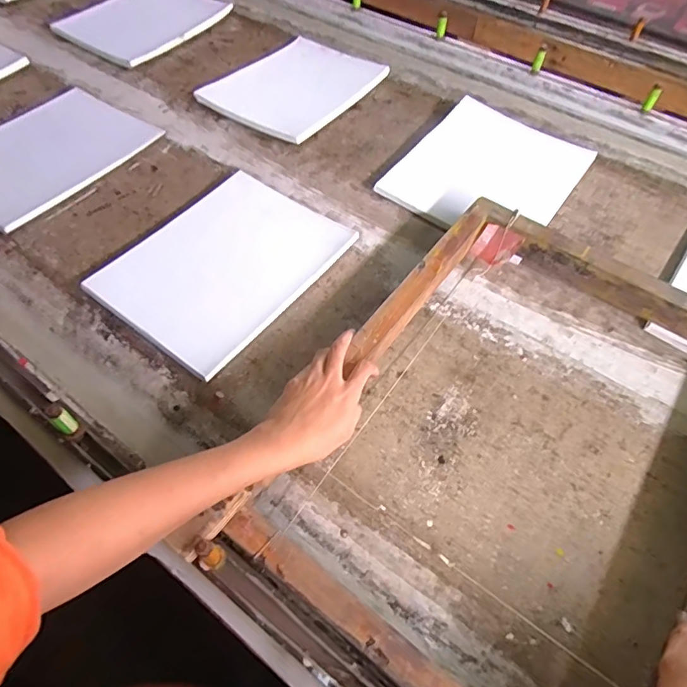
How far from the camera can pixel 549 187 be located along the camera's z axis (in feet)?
2.320

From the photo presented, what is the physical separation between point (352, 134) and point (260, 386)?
18.56 inches

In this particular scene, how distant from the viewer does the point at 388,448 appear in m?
0.486

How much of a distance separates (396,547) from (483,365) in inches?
8.81

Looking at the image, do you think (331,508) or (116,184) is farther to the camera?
(116,184)

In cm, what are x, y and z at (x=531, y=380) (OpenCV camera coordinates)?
(21.1, 4.1, 53.4)

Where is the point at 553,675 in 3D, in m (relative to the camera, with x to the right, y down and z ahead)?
(0.170, 0.269, 0.386)

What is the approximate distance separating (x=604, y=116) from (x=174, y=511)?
0.858 metres

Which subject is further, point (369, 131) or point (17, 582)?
point (369, 131)

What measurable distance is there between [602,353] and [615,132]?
461 mm

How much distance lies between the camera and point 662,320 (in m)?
0.550

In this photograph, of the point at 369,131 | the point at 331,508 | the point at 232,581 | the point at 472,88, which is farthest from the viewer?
the point at 472,88

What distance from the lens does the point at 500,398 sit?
52.3 cm

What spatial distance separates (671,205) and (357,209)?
0.457 meters

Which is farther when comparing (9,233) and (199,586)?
(9,233)

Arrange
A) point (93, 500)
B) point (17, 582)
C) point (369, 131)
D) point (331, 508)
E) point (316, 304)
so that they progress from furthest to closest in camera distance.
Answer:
point (369, 131) → point (316, 304) → point (331, 508) → point (93, 500) → point (17, 582)

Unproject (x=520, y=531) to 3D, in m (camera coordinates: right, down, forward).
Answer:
(0.166, 0.177, 0.446)

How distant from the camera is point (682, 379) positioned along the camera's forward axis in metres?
0.536

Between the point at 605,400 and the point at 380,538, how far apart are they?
29.2 centimetres

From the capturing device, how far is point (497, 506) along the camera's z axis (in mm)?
458

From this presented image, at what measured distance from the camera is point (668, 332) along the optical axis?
0.560m

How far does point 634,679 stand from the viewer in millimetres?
386

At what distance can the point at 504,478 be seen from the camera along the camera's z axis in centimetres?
47.3
